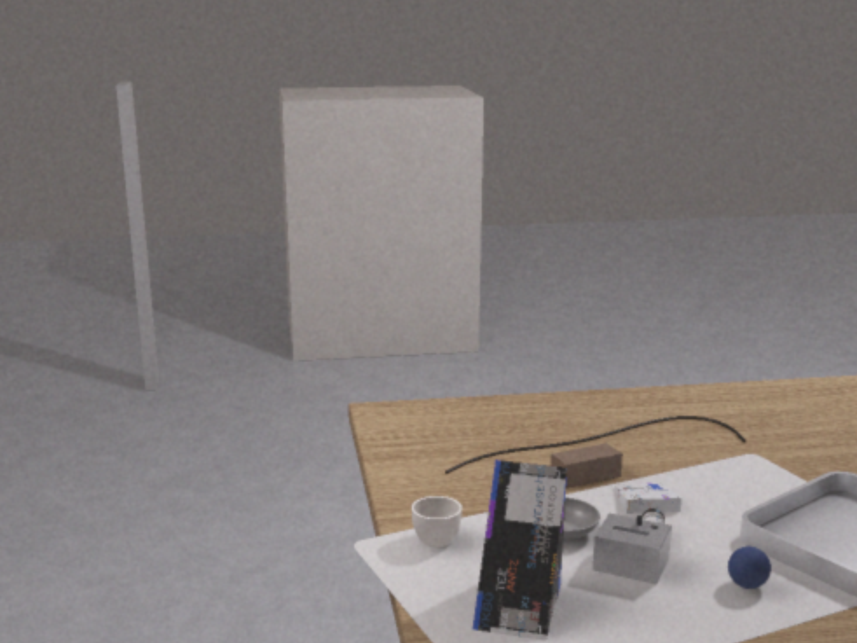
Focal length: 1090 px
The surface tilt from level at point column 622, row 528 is 1 degree.
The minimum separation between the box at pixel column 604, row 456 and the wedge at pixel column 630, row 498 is 1.3 cm.
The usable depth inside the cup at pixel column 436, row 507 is 3.5 cm.
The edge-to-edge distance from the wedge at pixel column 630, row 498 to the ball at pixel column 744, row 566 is 14.5 cm.
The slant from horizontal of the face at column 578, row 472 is 89 degrees.
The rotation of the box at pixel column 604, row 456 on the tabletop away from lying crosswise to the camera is 25 degrees.
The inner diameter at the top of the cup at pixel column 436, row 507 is 5.0 cm.
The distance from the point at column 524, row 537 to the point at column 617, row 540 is 12.1 cm.
